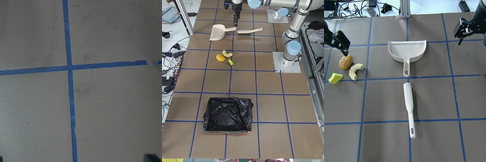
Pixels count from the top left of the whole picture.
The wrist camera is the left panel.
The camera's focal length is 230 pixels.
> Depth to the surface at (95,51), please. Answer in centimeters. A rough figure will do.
Depth: 46 cm.
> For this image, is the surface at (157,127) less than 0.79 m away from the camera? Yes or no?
yes
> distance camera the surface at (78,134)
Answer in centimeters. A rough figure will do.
Around 48 cm.
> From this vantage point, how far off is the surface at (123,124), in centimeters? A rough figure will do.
I'd estimate 49 cm.
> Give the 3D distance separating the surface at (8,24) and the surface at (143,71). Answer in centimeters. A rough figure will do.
Estimated: 29 cm.
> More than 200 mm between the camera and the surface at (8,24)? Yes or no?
yes
